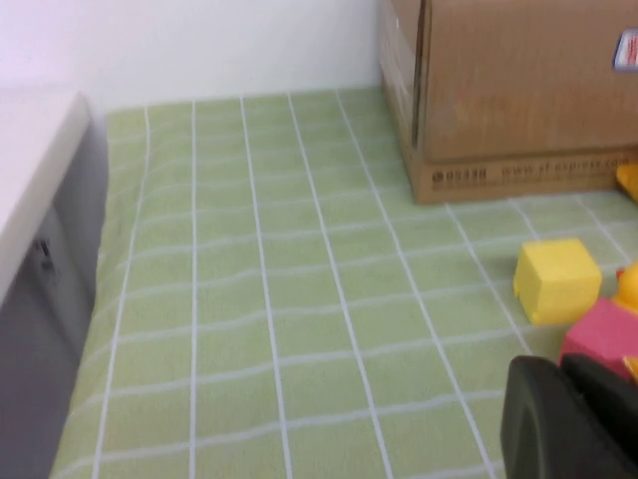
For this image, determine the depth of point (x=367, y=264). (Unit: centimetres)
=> 42.3
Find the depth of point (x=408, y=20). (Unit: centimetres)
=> 41.6
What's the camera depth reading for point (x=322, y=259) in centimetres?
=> 43.0
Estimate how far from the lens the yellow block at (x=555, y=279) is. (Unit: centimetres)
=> 34.9
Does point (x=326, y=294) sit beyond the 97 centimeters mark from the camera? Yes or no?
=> no
